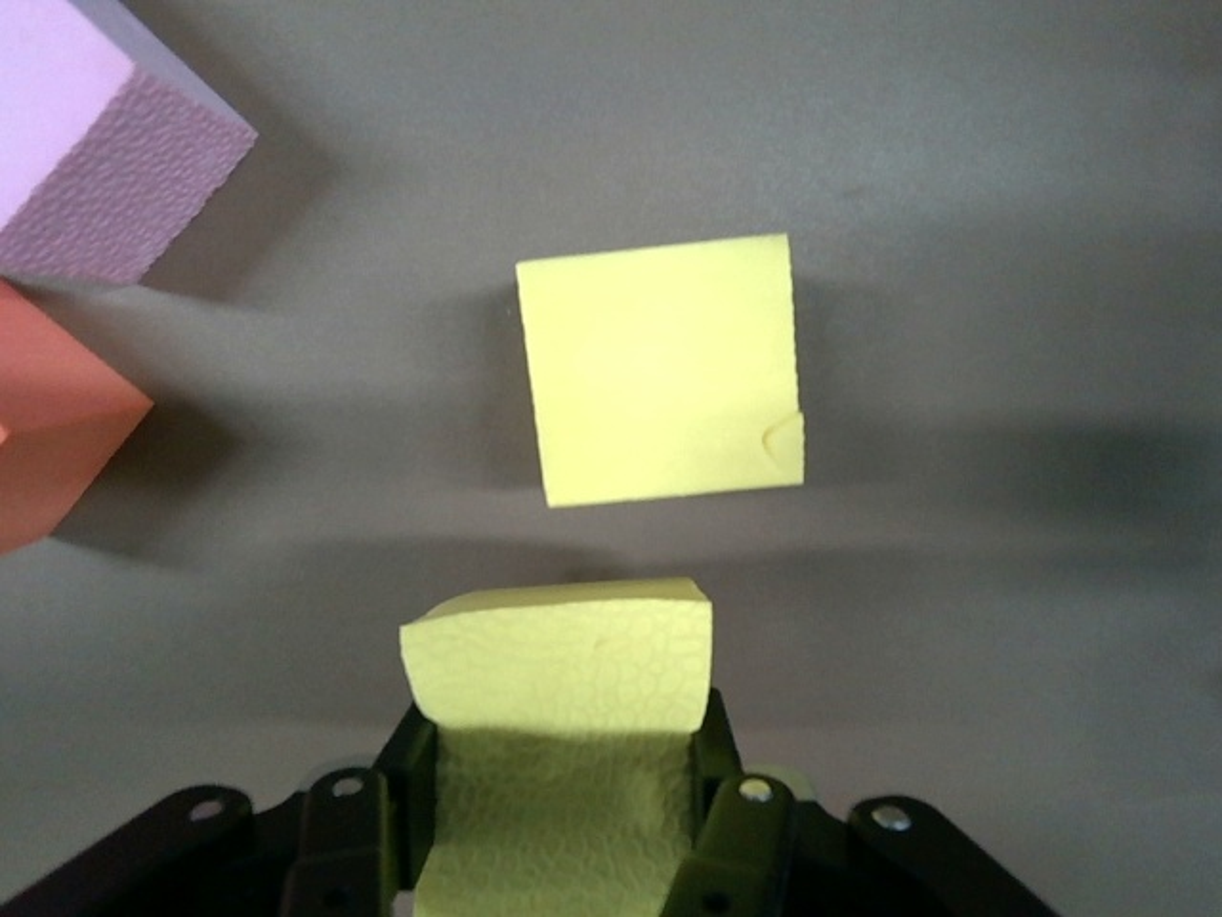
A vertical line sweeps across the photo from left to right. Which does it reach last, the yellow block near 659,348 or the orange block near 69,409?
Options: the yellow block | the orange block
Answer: the yellow block
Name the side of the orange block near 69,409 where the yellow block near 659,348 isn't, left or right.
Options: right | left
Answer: left
